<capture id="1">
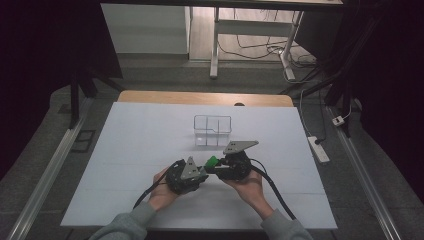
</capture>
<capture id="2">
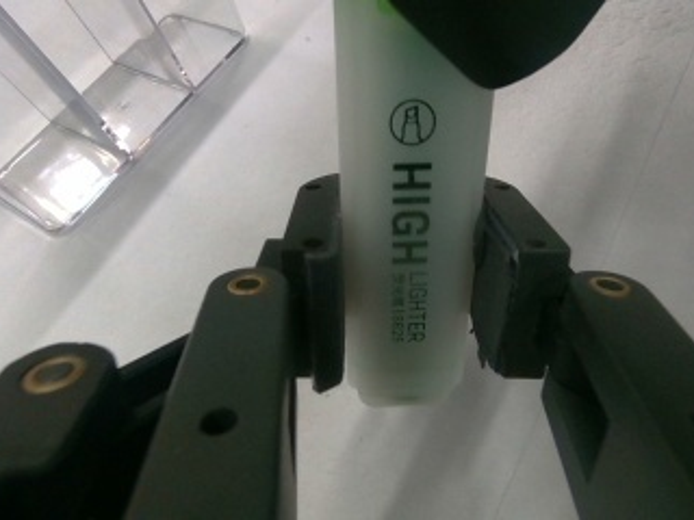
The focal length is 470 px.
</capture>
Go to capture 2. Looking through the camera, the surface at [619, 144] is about 15.8 centimeters away.
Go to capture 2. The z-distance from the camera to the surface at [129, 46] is 19.4 centimeters.
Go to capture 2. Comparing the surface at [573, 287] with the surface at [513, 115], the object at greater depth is the surface at [513, 115].
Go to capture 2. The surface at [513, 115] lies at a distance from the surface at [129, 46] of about 15.5 centimeters.
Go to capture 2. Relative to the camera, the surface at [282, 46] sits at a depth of 21.9 centimeters.
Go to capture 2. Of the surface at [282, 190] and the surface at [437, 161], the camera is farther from the surface at [282, 190].
